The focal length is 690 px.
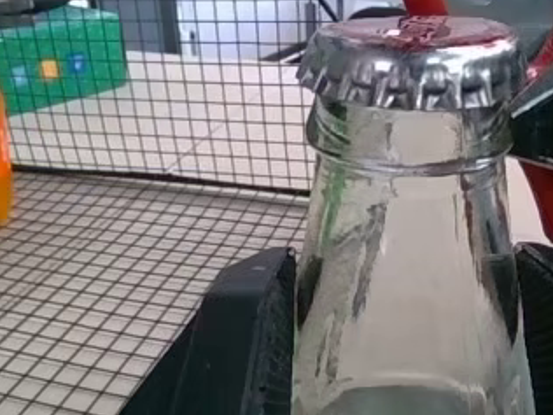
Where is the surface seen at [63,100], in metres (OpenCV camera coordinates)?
(-0.183, -0.093, 0.626)

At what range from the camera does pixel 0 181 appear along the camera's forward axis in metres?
0.41

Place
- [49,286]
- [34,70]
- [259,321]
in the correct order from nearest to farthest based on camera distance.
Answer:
[259,321]
[49,286]
[34,70]

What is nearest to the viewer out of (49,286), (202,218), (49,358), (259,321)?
(259,321)

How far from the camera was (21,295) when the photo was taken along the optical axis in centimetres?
35.4

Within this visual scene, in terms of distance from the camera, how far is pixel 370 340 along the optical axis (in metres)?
0.09

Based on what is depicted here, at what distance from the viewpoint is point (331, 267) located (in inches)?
3.82

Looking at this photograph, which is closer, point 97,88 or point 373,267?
point 373,267

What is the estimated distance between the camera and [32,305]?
1.127ft

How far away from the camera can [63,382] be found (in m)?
0.29

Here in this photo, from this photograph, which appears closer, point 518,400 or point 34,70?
point 518,400

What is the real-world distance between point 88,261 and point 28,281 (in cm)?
3.1

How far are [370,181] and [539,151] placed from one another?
29mm

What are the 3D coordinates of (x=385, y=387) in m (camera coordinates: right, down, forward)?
(0.015, 0.025, 0.093)

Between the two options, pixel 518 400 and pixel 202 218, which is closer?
pixel 518 400

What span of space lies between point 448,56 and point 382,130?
0.01 meters

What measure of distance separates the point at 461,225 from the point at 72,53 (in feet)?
1.90

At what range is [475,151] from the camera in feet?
0.29

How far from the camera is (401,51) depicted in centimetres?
8.4

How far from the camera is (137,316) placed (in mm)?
331

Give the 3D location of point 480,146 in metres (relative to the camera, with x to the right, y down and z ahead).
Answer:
(0.027, -0.008, 0.088)

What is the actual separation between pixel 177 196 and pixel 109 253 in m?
0.07
